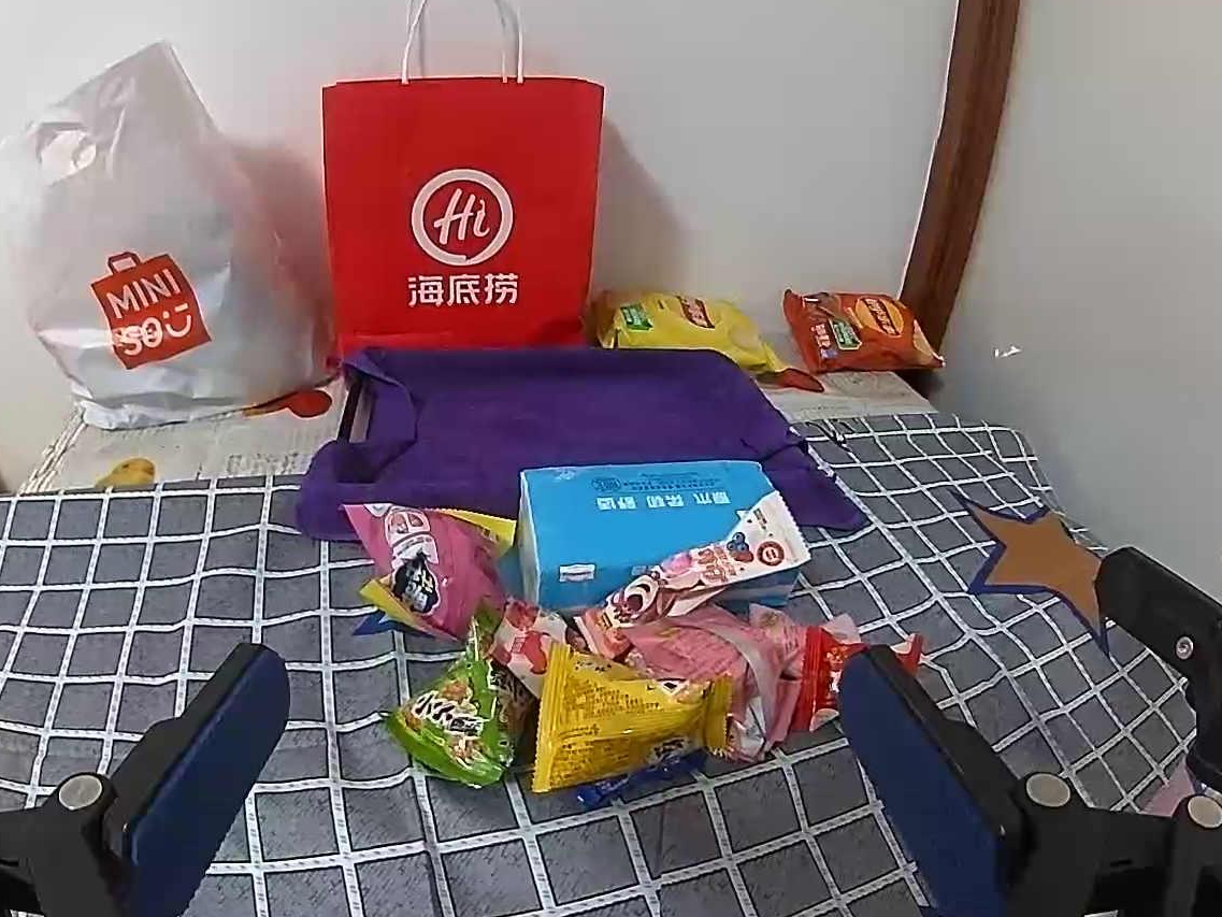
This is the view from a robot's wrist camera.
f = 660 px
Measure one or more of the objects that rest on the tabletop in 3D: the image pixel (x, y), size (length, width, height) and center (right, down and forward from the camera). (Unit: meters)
green candy bag: [466, 728]; [0.055, 0.055, 0.045]; [-0.064, 0.122, 0.280] m

